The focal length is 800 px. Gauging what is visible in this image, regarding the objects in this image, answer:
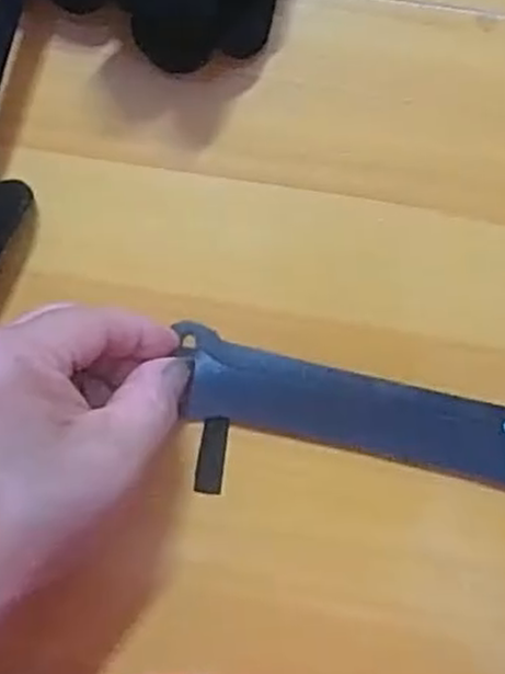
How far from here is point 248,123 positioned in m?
0.30

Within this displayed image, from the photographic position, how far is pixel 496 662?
12.53 inches

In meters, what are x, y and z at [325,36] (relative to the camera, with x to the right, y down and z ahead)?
(0.028, -0.116, 0.299)

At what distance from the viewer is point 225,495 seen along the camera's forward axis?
31.5 centimetres

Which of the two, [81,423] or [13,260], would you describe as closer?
[81,423]

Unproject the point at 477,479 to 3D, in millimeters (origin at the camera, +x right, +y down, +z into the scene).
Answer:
(83, 51, 309)

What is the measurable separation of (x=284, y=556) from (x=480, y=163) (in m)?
0.17

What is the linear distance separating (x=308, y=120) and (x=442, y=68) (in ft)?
0.18

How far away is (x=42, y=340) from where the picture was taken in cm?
25.7

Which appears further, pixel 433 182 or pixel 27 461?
pixel 433 182

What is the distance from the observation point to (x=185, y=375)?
30.2 cm

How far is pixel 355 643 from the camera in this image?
0.32 meters

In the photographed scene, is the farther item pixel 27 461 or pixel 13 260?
pixel 13 260

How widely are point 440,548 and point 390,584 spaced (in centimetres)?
2.3

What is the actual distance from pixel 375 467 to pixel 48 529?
4.94 inches

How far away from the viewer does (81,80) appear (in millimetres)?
303

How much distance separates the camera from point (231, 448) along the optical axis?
0.31m

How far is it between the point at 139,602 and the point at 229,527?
0.04 m

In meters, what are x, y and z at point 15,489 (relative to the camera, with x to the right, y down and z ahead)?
(-0.070, 0.044, 0.243)

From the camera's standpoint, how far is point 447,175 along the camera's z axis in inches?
11.95

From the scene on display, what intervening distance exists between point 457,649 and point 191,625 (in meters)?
0.10
